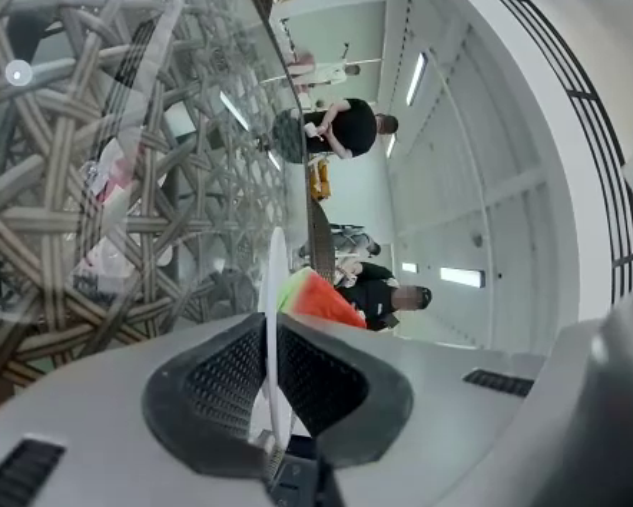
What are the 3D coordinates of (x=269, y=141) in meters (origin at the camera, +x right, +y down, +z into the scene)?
(-0.053, -0.136, 0.234)

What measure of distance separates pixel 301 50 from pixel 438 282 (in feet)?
16.322

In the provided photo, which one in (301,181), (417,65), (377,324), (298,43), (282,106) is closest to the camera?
(282,106)

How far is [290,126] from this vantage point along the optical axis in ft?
1.098

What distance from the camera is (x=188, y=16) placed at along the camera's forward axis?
0.067 meters

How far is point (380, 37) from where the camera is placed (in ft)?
9.447

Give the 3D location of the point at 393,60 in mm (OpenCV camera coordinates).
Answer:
(1824, -3809, 3401)

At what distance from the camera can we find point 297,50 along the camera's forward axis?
3.058m

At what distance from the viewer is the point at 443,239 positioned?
11.353ft

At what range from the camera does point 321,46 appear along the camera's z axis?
9.933 ft

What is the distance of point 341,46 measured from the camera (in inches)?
120.50

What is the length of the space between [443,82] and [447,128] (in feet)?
2.304

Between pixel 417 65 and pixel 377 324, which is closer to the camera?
pixel 377 324

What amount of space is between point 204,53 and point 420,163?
4586mm

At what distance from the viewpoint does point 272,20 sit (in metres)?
2.287

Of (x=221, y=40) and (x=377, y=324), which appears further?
(x=377, y=324)

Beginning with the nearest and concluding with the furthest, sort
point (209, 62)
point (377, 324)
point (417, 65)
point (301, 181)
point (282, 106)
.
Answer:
point (209, 62), point (282, 106), point (301, 181), point (377, 324), point (417, 65)

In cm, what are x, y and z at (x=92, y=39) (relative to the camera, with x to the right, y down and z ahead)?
(-7.5, -7.3, 2.5)

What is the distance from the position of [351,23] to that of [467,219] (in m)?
3.732

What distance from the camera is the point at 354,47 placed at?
3.115 m

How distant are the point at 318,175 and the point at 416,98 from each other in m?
2.883

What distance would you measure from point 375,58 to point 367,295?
15.316 ft

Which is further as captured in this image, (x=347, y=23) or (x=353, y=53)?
(x=353, y=53)
